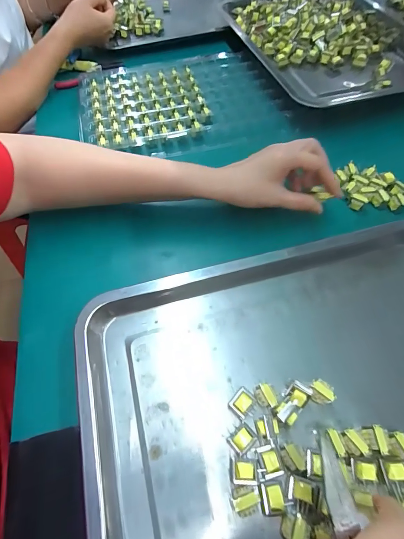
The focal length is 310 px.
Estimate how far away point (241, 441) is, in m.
0.24
